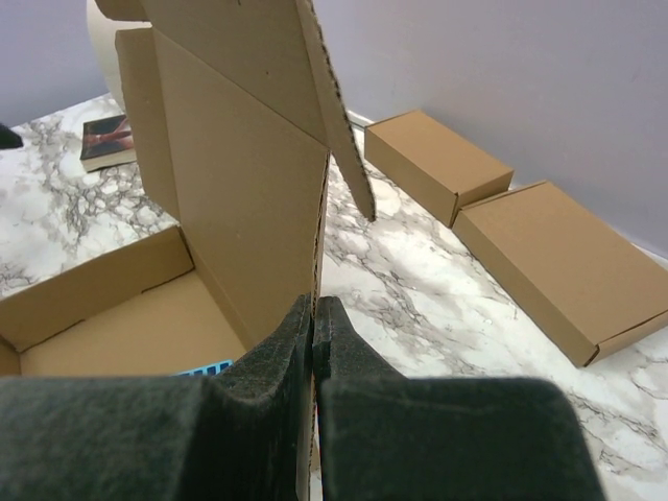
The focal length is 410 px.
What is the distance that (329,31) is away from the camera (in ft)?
2.12

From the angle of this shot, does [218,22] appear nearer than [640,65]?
Yes

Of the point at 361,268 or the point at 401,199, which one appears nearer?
the point at 361,268

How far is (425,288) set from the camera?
43.0cm

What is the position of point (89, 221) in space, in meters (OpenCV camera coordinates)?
(-0.312, -0.039, 0.515)

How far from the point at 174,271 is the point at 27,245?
0.683ft

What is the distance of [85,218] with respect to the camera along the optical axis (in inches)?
20.49

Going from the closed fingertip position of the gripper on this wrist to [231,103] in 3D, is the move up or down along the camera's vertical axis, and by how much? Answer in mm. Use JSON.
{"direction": "up", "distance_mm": 94}

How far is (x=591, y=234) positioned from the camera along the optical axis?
43.4cm

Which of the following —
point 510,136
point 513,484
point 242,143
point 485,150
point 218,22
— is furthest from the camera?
point 485,150

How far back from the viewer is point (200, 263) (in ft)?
1.34

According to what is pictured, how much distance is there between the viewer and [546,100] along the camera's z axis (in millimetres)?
466

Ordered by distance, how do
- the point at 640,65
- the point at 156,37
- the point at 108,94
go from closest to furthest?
the point at 156,37 → the point at 640,65 → the point at 108,94

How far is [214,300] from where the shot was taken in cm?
41.6

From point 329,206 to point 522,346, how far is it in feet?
0.90

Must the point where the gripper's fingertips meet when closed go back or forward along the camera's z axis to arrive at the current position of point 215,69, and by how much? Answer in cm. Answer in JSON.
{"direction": "forward", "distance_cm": 6.4}

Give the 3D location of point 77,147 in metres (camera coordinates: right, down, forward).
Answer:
(-0.406, -0.164, 0.639)

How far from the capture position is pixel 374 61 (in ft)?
2.01

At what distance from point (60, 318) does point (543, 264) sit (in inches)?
18.63

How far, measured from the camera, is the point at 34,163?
2.007ft

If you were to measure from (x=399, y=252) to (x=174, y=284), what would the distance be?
0.25 m

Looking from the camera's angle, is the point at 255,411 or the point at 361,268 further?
the point at 361,268

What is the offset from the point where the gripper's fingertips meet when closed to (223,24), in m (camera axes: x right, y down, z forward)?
(-0.044, -0.121, 0.035)

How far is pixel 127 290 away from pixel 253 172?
0.909 feet

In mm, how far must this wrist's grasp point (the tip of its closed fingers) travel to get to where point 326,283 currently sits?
289

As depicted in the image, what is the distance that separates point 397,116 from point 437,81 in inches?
2.73

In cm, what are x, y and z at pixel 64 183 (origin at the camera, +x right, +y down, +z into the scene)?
(-38.4, -9.8, 57.4)
